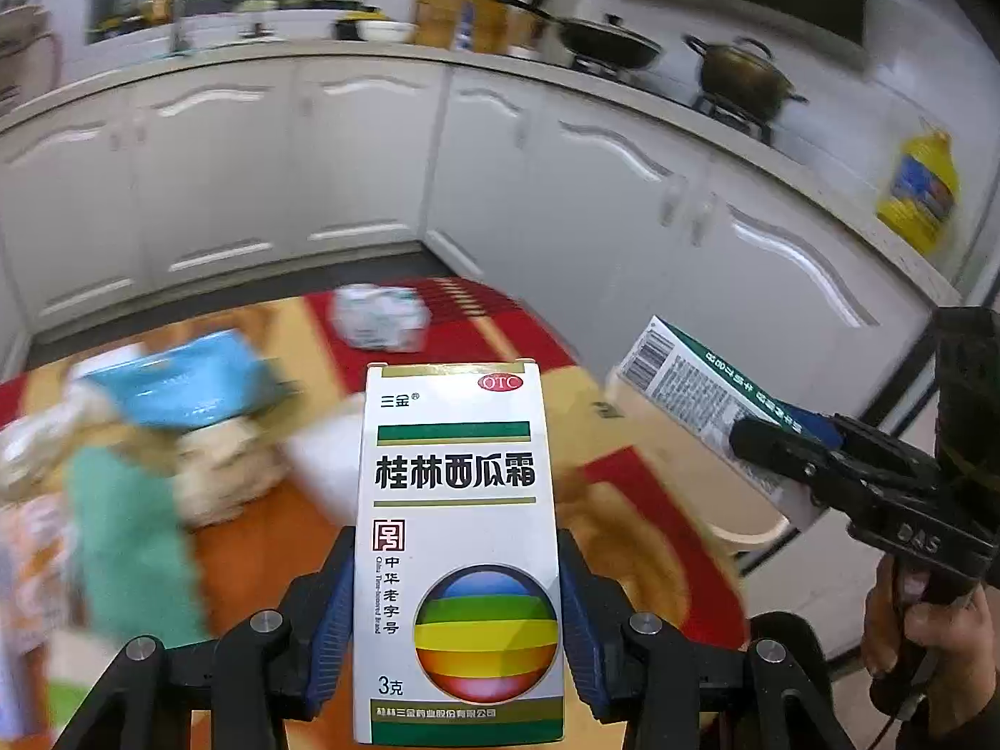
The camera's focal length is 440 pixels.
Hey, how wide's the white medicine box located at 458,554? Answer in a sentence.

A gripper closing on the white medicine box located at 458,554 needs an opening of about 4.9 cm.

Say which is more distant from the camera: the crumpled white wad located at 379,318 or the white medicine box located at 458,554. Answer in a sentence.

Depth comparison of the crumpled white wad located at 379,318 and the white medicine box located at 458,554: the farther is the crumpled white wad.

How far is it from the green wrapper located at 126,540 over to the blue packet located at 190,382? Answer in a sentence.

A string stretched from the green wrapper located at 126,540 to the blue packet located at 190,382 would measure 8.8 cm.

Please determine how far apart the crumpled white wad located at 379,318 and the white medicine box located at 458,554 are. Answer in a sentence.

The vector from the crumpled white wad located at 379,318 to the white medicine box located at 458,554 has a length of 22.8 cm.

